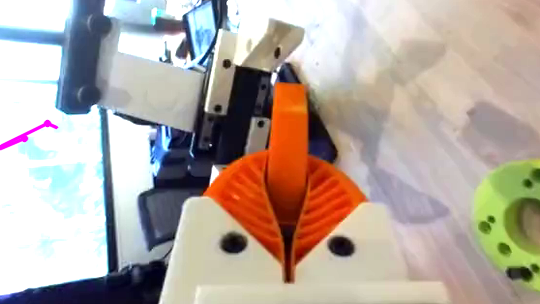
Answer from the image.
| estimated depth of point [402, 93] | 36.5 cm |
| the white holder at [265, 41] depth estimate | 27.9 cm |
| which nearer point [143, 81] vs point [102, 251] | point [143, 81] |
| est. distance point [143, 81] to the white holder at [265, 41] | 12.5 cm |
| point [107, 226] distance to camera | 175.1 cm |
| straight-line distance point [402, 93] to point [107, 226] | 172.3 cm |
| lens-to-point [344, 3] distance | 44.5 cm |
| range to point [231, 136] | 32.6 cm |
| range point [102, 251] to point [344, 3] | 168.6 cm |
